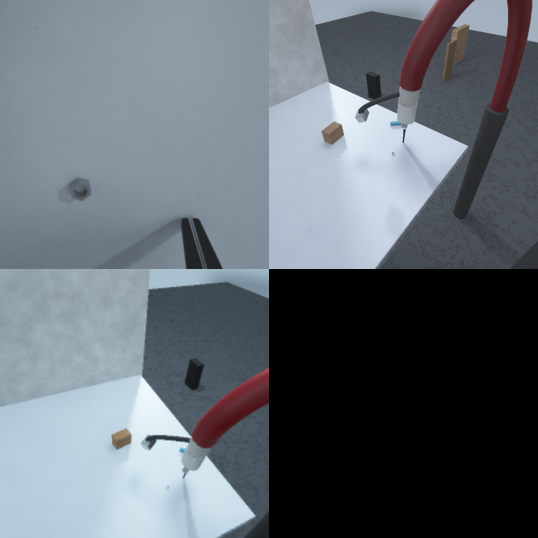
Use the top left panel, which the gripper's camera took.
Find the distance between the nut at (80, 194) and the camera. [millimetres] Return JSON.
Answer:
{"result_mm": 149}
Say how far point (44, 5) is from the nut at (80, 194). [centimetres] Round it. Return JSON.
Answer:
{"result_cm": 9}
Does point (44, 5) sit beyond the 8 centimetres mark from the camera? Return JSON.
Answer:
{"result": true}
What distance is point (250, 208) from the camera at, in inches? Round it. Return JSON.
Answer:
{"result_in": 7}
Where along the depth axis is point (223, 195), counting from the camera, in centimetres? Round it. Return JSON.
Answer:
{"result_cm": 17}
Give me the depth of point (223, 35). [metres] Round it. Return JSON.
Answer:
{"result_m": 0.13}
